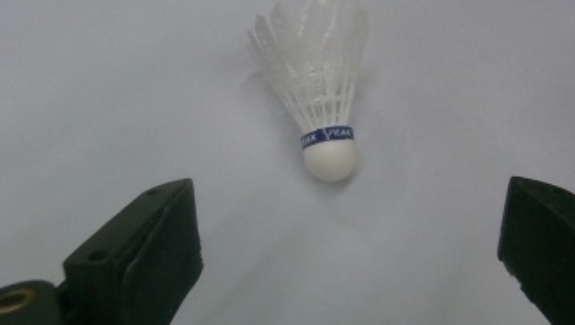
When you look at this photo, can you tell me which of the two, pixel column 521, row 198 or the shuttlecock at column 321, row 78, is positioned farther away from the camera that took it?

Looks like the shuttlecock at column 321, row 78.

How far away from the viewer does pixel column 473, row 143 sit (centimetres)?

22.1 cm.

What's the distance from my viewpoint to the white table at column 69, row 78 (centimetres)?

19.9 cm, roughly.

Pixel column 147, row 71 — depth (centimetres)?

I'd estimate 20.9 cm.

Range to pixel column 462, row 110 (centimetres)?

Maybe 23.3 cm.

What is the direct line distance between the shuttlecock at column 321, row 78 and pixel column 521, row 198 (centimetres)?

That's roughly 11.4 cm.

